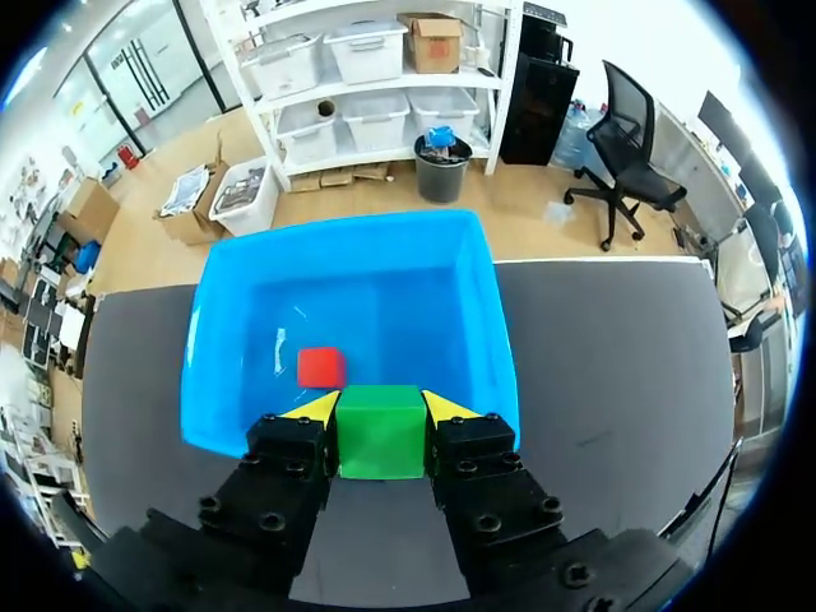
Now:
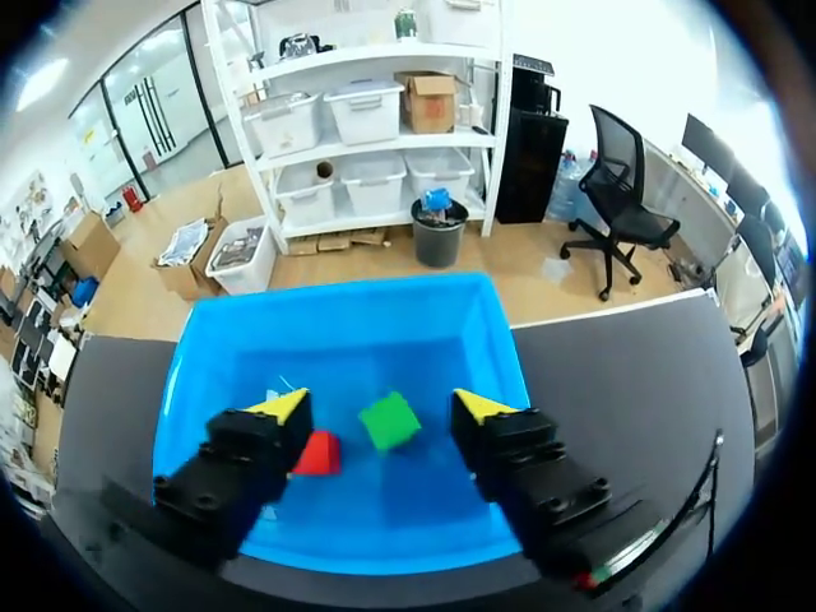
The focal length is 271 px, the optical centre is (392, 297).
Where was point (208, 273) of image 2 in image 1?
[211, 217]
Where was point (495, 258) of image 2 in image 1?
[498, 196]
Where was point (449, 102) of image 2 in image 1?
[454, 44]
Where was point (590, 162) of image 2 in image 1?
[600, 114]
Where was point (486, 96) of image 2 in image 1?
[494, 40]
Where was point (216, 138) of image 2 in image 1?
[211, 85]
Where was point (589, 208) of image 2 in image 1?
[596, 158]
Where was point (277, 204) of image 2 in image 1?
[278, 144]
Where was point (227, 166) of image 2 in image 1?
[225, 110]
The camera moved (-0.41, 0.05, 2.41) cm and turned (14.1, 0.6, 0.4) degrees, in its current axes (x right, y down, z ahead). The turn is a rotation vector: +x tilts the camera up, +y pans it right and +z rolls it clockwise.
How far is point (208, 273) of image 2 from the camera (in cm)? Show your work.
In image 1: (211, 217)
Lens distortion: too large to triangulate
Estimated depth ≈ 110.1 cm
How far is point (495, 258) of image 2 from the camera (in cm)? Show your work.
In image 1: (498, 196)
Lens distortion: too large to triangulate
Estimated depth ≈ 128.8 cm
